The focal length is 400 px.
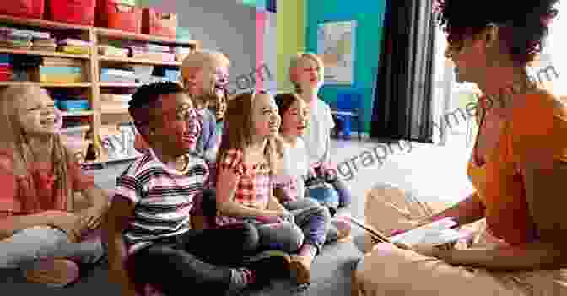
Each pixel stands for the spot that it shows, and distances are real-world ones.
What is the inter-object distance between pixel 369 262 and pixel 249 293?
1.54ft

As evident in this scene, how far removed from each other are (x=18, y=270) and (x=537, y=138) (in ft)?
4.67

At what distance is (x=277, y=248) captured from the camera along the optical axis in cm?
123

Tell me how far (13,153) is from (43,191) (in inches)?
5.8

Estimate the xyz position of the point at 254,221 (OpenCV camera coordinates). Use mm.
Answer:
(-91, 228, 1260)

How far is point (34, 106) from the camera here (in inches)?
48.3

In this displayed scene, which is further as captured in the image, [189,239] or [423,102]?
[423,102]

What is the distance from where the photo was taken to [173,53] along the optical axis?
11.0ft

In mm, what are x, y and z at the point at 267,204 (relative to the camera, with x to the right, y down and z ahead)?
(-56, 193, 1380)

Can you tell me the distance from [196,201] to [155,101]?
1.59 ft

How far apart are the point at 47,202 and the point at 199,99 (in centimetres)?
65

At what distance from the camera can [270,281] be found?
120cm

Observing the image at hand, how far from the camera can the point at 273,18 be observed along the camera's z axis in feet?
15.0

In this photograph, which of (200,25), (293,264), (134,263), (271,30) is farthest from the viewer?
(271,30)

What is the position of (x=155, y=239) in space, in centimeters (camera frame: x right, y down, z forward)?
(-33, 24, 105)

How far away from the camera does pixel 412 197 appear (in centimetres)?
128

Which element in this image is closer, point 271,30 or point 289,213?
point 289,213

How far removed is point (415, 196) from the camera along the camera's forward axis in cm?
131

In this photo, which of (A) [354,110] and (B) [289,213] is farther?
(A) [354,110]

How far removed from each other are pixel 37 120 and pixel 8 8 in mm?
1682

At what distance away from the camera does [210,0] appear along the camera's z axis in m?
3.78

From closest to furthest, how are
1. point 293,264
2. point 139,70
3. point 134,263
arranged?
point 134,263
point 293,264
point 139,70

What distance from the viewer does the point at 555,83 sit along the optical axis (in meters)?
3.10
